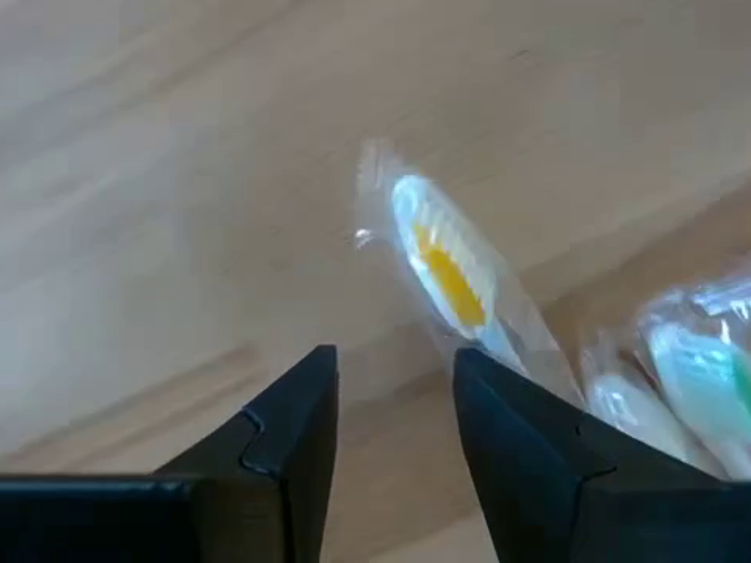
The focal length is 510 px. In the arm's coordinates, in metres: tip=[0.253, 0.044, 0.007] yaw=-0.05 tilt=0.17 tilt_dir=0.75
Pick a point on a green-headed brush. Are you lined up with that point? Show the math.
Green-headed brush: pixel (712, 368)
Spot straight below the gripper: (390, 368)
Gap right in the image ≈ 0.072 m
Gap up in the image ≈ 0.000 m
Image right, in the arm's axes = (cos(yaw), sin(yaw)) = (cos(-0.05), sin(-0.05)) = (0.999, -0.050)
Image up, in the arm's axes = (-sin(yaw), cos(yaw)) = (0.050, 0.999)
Move = gap right × image right + gap up × image up = 0.072 × (0.999, -0.050) + 0.000 × (0.050, 0.999) = (0.072, -0.004) m
Goal = tip + move = (0.253, 0.044) + (0.072, -0.004) = (0.325, 0.040) m
Length of the move = √(0.072² + (-0.004)²) = 0.072 m
Lined up (within 0.02 m)? 0.072 ≥ 0.02, so no
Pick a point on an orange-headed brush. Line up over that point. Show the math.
Orange-headed brush: pixel (446, 274)
Spot straight below the gripper: (390, 368)
Gap right in the image ≈ 0.011 m
Gap up in the image ≈ 0.022 m
Image right, in the arm's axes = (cos(yaw), sin(yaw)) = (cos(-0.05), sin(-0.05)) = (0.999, -0.050)
Image up, in the arm's axes = (-sin(yaw), cos(yaw)) = (0.050, 0.999)
Move = gap right × image right + gap up × image up = 0.011 × (0.999, -0.050) + 0.022 × (0.050, 0.999) = (0.012, 0.021) m
Goal = tip + move = (0.253, 0.044) + (0.012, 0.021) = (0.265, 0.065) m
Length of the move = √(0.012² + 0.021²) = 0.024 m
Already lined up (within 0.02 m)? 0.024 ≥ 0.02, so no
